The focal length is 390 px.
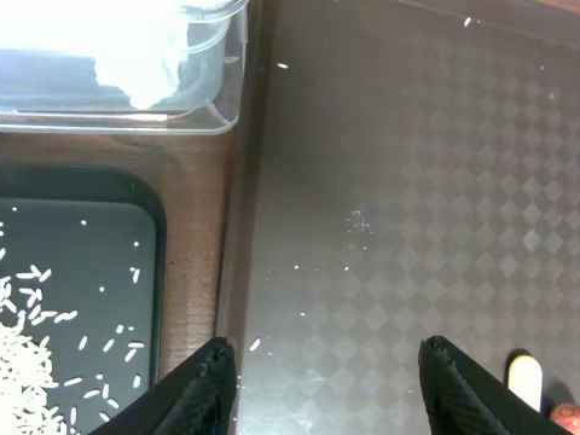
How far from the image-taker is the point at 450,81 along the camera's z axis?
0.248m

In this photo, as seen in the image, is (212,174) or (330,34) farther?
(330,34)

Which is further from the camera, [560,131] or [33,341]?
[560,131]

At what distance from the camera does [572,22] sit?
0.880 feet

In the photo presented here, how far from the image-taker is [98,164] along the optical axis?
0.682 feet

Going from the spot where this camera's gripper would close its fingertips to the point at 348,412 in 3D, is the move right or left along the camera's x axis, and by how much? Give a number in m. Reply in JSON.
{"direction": "right", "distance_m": 0.025}

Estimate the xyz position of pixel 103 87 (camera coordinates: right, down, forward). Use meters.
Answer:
(-0.091, -0.063, 0.199)

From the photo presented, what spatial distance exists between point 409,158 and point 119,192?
164 millimetres

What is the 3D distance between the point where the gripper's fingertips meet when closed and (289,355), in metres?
0.124

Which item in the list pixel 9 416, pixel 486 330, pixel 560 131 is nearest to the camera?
pixel 9 416

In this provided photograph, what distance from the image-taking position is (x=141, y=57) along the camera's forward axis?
195 mm

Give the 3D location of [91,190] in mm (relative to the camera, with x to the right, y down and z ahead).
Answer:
(-99, -14, 204)

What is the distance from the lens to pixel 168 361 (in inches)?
7.97

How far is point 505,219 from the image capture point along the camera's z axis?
0.243 m

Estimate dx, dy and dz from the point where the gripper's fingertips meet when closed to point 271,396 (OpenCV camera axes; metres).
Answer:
(-0.017, 0.061, 0.113)

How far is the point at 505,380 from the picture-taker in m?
0.230

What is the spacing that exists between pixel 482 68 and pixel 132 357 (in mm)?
273

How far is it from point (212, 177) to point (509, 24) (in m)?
0.231

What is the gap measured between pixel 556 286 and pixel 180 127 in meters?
0.253

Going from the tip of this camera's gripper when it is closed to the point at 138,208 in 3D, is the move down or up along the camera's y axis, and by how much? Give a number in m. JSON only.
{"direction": "up", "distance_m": 0.038}

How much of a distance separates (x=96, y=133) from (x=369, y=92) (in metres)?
0.154

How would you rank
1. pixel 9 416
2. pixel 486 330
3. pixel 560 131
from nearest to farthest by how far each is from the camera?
pixel 9 416
pixel 486 330
pixel 560 131

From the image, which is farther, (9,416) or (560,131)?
(560,131)

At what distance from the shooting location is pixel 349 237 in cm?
22.5

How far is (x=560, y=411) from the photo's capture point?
219 millimetres

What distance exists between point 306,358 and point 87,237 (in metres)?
0.128

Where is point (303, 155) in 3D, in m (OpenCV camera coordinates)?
(0.008, -0.036, 0.226)
